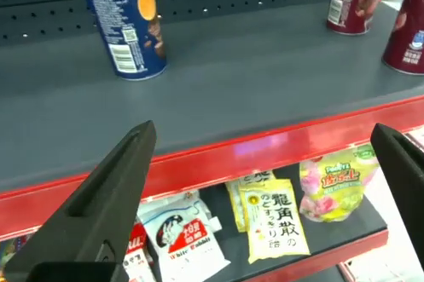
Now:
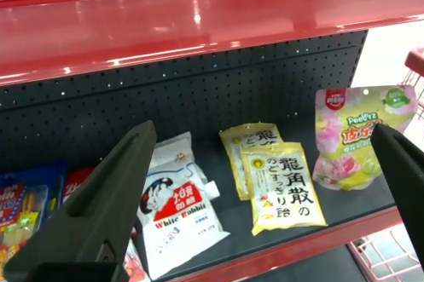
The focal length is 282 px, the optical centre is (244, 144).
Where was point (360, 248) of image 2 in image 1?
[348, 266]
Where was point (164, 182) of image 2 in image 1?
[175, 219]
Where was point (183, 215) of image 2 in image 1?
[192, 248]
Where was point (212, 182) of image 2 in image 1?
[215, 218]
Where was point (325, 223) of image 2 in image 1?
[309, 252]
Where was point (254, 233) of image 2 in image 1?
[250, 262]
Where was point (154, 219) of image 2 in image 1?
[169, 251]
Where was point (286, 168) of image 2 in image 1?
[277, 203]
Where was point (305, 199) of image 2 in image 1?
[293, 232]
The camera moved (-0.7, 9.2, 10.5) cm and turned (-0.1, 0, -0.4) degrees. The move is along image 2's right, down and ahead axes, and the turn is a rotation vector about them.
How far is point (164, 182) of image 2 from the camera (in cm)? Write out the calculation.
Same point in image 1: (175, 219)
Lens distortion: small
With the camera's turn undone = (175, 219) rotated by (0.1, 0, 0.4) degrees = (175, 218)
Shift in y = 218 − 182 = 36 px
Pixels from centre = 218 − 144 = 74 px
Depth = (focal length × move down − pixels from centre × move ahead) / shift = (282 × 9.2 − 74 × 10.5) / 36 = (2594.4 − 777) / 36 = 1817.4 / 36 = 50.5 cm
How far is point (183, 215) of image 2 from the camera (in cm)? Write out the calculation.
Same point in image 1: (192, 248)
Lens distortion: small
With the camera's turn undone = (192, 248) rotated by (0.1, 0, 0.4) degrees = (191, 247)
Shift in y = 247 − 215 = 32 px
Pixels from centre = 247 − 144 = 103 px
Depth = (focal length × move down − pixels from centre × move ahead) / shift = (282 × 9.2 − 103 × 10.5) / 32 = (2594.4 − 1081.5) / 32 = 1512.9 / 32 = 47.3 cm
